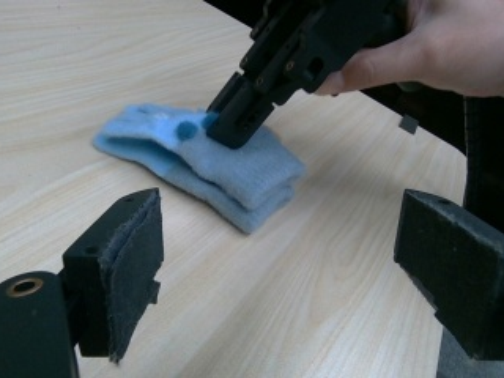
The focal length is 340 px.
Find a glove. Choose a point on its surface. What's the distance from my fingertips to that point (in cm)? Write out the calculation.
Where the fingertips would meet: at (279, 211), depth ≈ 11.4 cm
Glove: at (248, 185), depth ≈ 19.7 cm
Ahead = object depth - fingertip depth = 19.7 - 11.4 = 8.3 cm
Right of the fingertips ≈ -1.1 cm
Down from the fingertips ≈ -1.0 cm
Straight-line distance = sqrt(ahead^2 + right^2 + down^2) = sqrt(8.3^2 + (-1.1)^2 + (-1.0)^2) = 8.4 cm
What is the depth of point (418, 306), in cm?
21.4
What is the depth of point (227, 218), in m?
0.209
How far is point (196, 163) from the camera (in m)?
0.204
